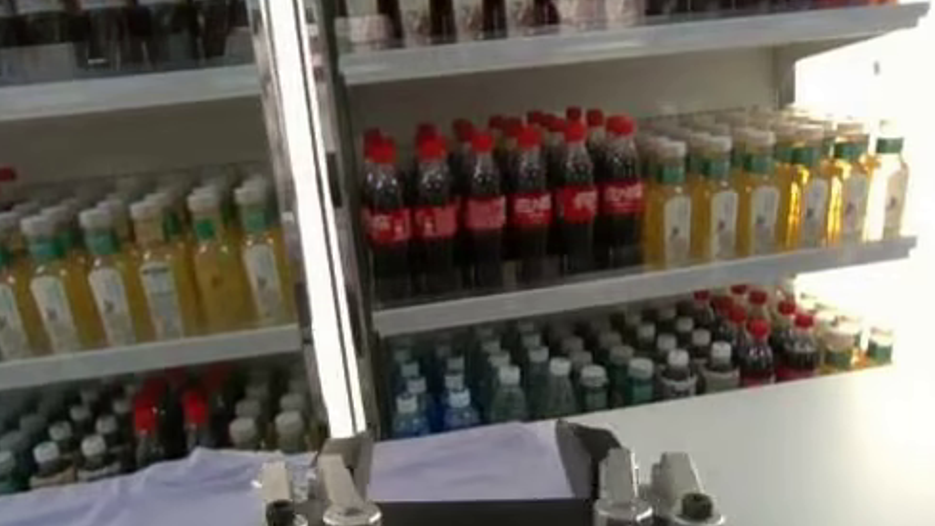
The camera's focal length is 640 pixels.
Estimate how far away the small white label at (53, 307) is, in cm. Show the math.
Physical size ≈ 11.1 cm
Endpoints: (43, 275), (68, 351)
Size in pixels = √((68 - 43)² + (351 - 275)²) = 80 px
Depth = focal length · physical size / size in pixels = 640 · 11.1 / 80 = 88.8 cm
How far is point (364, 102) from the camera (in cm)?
117.8
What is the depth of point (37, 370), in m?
0.871
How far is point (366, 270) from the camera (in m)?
0.909
